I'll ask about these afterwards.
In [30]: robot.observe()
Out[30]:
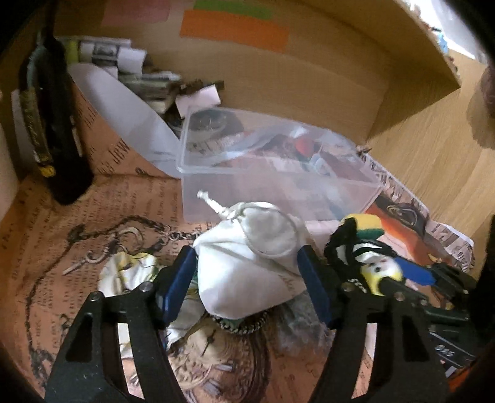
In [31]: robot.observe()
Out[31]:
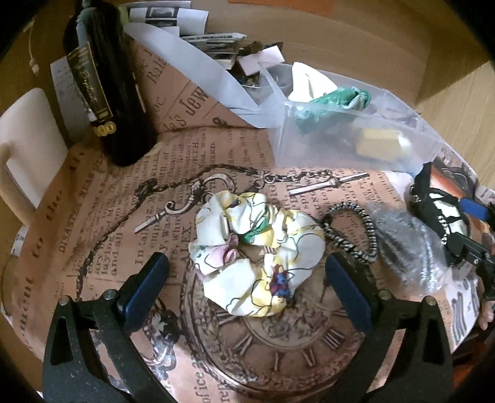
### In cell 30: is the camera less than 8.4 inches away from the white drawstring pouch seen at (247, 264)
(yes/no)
yes

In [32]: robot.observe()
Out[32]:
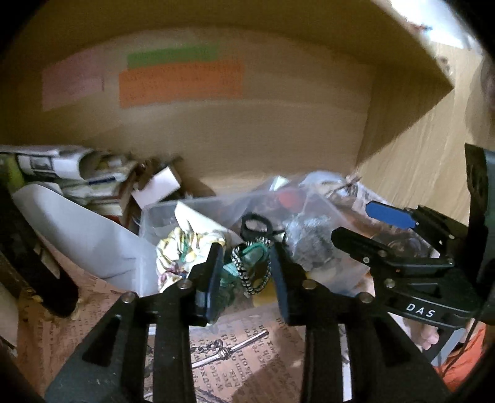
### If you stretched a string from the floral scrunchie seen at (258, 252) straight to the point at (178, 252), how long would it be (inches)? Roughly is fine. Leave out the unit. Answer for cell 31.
2

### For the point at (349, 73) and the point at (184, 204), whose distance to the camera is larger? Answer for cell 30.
point at (349, 73)

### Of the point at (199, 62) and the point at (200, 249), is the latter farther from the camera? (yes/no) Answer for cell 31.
no

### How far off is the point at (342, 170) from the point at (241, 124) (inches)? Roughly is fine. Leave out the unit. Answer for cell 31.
5

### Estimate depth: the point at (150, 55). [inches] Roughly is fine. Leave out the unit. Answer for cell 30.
10

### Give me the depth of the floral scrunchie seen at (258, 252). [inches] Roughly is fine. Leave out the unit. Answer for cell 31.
5

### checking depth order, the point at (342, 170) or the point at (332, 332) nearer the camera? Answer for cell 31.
point at (332, 332)

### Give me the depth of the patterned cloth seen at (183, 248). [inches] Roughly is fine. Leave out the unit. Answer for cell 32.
7

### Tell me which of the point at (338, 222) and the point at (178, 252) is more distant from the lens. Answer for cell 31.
point at (338, 222)

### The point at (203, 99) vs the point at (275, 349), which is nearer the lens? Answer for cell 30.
point at (275, 349)

